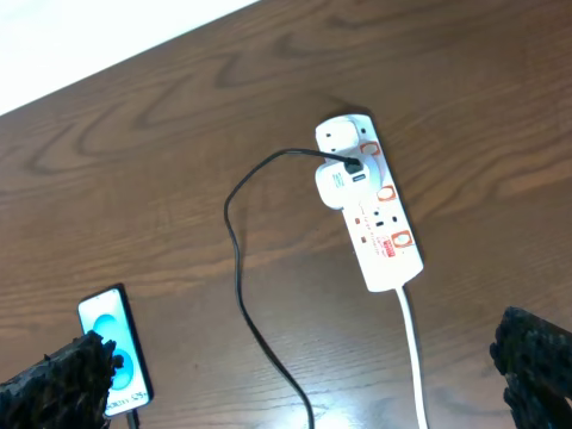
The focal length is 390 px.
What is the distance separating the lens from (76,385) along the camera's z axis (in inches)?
3.26

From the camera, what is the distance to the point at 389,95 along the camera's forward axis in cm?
47.2

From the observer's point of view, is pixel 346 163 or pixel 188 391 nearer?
pixel 346 163

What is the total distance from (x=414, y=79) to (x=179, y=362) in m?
0.46

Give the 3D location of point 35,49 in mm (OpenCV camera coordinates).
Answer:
(-336, -221, 513)

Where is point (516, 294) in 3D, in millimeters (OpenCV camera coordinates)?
(248, 86, 413)

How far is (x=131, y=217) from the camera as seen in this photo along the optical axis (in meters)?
0.54

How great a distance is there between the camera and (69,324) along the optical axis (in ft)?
1.80

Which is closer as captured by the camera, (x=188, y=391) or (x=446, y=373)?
(x=446, y=373)

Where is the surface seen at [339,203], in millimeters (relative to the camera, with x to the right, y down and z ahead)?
(58, -12, 420)

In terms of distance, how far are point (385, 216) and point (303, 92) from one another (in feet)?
0.64

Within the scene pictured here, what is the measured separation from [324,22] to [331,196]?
24.8 cm

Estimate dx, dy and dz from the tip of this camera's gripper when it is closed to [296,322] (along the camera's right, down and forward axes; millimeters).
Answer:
(12, 96, 373)

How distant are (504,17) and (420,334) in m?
0.38

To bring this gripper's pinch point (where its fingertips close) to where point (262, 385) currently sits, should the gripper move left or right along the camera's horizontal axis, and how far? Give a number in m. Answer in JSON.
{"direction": "left", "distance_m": 0.028}

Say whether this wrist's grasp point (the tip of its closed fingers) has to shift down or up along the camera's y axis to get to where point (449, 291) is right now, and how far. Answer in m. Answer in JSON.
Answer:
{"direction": "down", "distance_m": 0.051}

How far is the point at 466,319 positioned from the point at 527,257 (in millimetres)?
93

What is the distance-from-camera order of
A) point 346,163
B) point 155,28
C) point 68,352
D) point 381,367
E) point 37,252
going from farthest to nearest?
point 37,252 > point 155,28 > point 381,367 > point 346,163 > point 68,352

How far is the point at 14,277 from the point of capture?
0.58 m

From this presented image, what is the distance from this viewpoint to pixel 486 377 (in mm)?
411

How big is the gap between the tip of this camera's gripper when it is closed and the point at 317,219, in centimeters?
38.5

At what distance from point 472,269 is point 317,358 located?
0.20m

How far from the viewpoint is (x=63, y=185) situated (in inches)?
22.78

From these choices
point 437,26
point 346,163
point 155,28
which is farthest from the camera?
point 155,28

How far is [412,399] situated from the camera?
426mm

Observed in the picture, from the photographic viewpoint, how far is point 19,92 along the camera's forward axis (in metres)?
0.59

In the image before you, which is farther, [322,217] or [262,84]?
[262,84]
